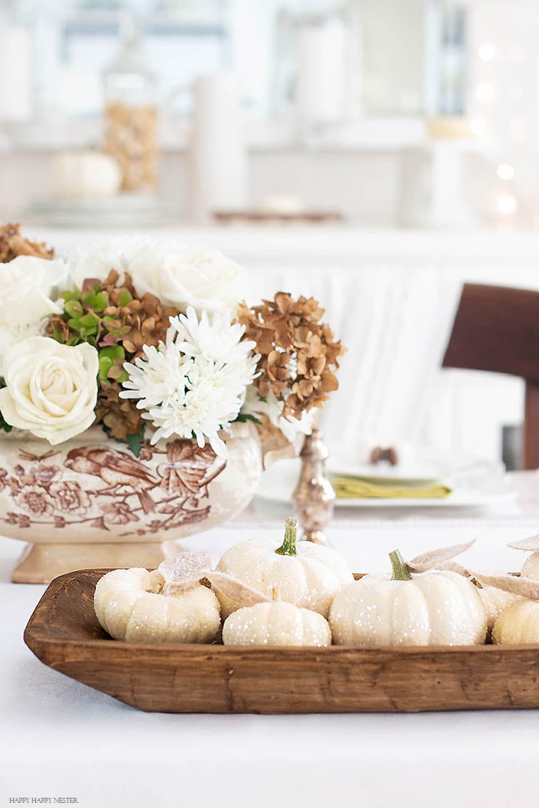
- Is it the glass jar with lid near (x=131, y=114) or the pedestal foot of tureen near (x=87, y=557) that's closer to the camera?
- The pedestal foot of tureen.
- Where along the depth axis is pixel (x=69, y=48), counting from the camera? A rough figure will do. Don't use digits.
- Three hundred nineteen centimetres.
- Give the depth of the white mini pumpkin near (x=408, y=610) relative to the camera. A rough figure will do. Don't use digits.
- One hundred twenty-one centimetres.
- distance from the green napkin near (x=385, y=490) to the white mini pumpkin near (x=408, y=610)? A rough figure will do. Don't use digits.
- Fifty-eight centimetres.
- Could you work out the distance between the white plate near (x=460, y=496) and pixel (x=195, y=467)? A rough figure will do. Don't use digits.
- Forty centimetres.
